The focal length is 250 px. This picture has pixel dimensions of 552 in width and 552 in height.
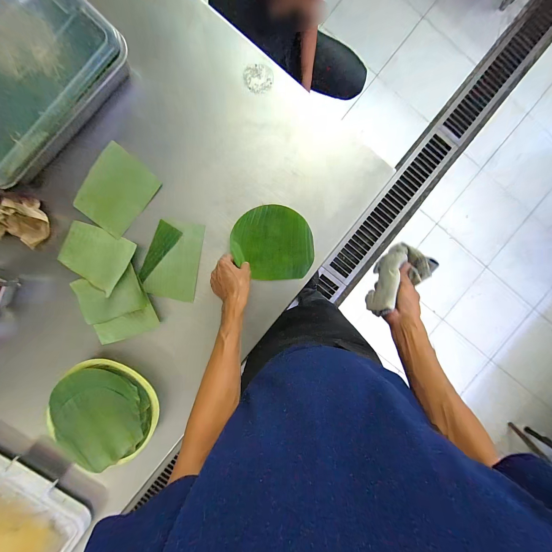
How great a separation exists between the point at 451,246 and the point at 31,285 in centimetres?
203.9

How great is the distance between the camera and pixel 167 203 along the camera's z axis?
0.566m

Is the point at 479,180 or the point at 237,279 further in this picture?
the point at 479,180

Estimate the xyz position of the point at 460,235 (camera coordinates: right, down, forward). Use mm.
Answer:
(1183, -256, 1581)

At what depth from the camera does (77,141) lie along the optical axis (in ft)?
1.865

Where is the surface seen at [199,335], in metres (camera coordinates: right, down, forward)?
(-0.184, 0.143, 0.596)

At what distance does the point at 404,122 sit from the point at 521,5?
3.223 feet

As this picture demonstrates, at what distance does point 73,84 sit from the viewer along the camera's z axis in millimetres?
494

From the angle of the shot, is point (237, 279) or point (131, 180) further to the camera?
point (131, 180)

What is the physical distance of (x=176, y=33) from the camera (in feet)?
1.820

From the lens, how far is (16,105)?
51.0 cm

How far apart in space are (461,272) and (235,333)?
1783 mm

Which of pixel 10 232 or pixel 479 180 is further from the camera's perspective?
pixel 479 180

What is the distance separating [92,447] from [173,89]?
855 millimetres

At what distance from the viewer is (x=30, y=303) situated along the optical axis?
0.619m

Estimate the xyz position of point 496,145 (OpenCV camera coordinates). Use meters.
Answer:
(1.325, -0.788, 1.486)

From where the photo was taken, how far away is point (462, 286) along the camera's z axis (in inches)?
65.09

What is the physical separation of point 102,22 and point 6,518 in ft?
3.673

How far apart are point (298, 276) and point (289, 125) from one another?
1.142 feet

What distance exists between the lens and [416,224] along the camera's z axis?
1.588m

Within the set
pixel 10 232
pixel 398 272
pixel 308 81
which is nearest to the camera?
pixel 398 272

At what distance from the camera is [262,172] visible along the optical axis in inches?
22.16

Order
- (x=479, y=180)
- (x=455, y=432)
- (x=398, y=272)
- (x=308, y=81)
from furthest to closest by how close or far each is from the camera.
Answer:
1. (x=479, y=180)
2. (x=308, y=81)
3. (x=398, y=272)
4. (x=455, y=432)
